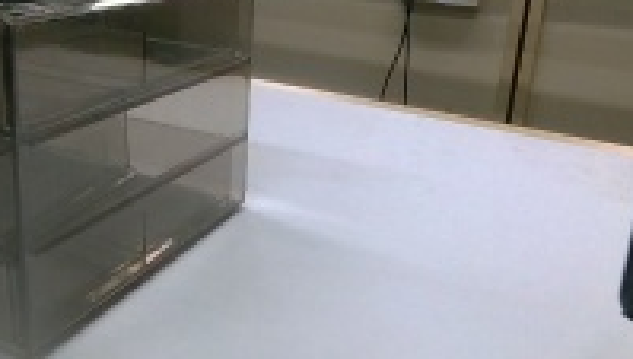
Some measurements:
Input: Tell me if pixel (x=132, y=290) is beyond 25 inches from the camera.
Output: No
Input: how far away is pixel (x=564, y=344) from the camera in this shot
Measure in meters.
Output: Close to 0.300 meters.
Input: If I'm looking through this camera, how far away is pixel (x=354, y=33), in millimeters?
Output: I'd estimate 1366 millimeters.
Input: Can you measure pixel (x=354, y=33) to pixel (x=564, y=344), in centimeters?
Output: Looks like 112.4 centimeters.
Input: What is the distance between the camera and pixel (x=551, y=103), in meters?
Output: Around 1.258 meters.
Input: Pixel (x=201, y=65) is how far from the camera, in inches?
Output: 12.3 inches, roughly.
